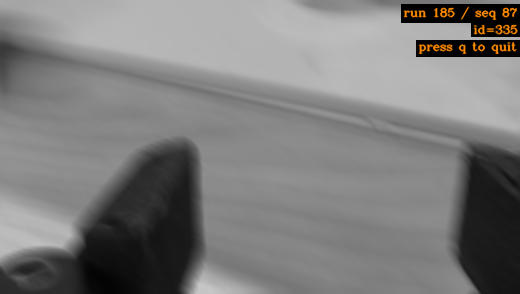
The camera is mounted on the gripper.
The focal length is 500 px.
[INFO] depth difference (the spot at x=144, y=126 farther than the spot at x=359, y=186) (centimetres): 4.6
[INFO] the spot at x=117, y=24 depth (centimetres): 28.4
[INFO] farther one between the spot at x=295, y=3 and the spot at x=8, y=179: spot at x=295, y=3
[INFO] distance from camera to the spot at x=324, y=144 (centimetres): 21.5
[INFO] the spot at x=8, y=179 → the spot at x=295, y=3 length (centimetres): 16.7
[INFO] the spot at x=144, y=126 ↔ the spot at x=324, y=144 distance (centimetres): 8.8
